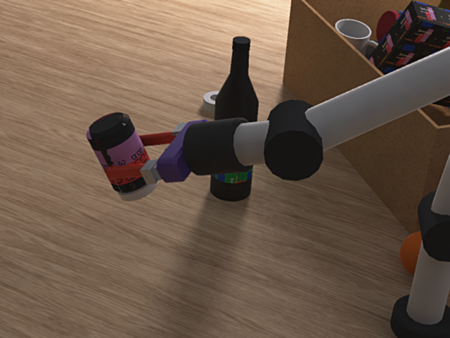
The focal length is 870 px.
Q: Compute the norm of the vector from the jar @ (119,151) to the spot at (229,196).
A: 44 cm.
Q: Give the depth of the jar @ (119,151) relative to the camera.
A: 117 cm.
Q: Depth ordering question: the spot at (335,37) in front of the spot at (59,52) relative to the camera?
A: Yes.
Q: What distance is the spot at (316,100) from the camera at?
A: 183 cm.
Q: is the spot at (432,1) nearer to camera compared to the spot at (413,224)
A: No.
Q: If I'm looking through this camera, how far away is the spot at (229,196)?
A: 158 cm.
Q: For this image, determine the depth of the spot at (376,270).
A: 144 cm.
